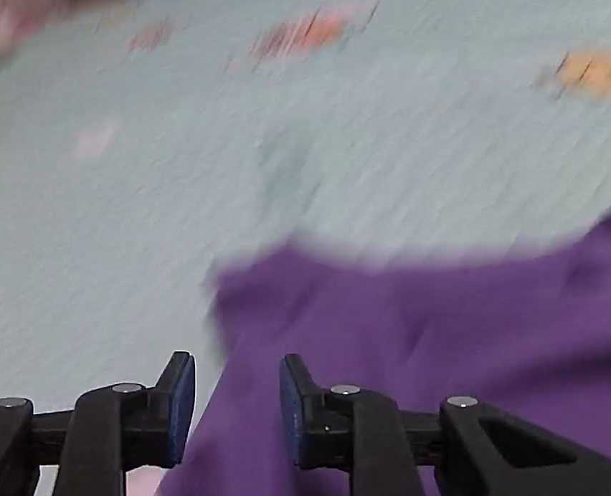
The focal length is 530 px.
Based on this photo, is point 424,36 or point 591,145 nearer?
point 591,145

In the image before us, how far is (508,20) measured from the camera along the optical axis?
1.537ft

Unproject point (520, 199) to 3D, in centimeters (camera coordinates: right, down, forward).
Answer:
(12.1, -2.6, 28.1)

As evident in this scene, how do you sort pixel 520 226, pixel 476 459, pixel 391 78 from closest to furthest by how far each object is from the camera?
1. pixel 476 459
2. pixel 520 226
3. pixel 391 78

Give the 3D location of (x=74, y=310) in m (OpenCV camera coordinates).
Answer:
(-0.142, 0.039, 0.306)

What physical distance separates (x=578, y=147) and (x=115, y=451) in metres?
0.32

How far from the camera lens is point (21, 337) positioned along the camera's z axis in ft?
0.98

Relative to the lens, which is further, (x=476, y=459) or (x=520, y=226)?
(x=520, y=226)

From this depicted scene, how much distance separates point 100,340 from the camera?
11.07 inches

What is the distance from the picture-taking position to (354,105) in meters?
0.41

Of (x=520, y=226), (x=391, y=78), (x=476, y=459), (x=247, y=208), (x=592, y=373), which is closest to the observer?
(x=476, y=459)

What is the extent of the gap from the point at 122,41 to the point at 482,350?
31.60 inches

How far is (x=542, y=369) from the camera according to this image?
165mm

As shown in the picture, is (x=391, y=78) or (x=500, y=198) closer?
(x=500, y=198)

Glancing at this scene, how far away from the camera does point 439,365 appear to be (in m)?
0.18

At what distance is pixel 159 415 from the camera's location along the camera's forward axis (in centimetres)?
9.1

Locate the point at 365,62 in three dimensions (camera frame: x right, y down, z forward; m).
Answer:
(0.057, -0.170, 0.468)

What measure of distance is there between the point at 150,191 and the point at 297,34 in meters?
0.29

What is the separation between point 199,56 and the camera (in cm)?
60.3

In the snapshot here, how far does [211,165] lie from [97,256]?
0.11 meters

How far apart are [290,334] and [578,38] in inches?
15.51

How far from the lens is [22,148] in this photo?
21.58 inches

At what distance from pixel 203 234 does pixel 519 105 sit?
0.24 m
